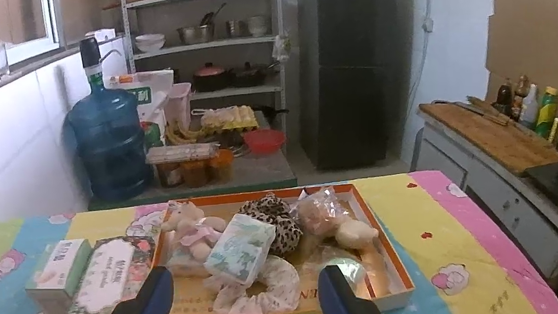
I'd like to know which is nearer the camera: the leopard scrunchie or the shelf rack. the leopard scrunchie
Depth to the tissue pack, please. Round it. 32 cm
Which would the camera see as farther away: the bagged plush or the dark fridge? the dark fridge
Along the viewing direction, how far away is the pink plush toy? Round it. 36 cm
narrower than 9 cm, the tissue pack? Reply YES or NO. YES
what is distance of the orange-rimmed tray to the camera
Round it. 34 cm
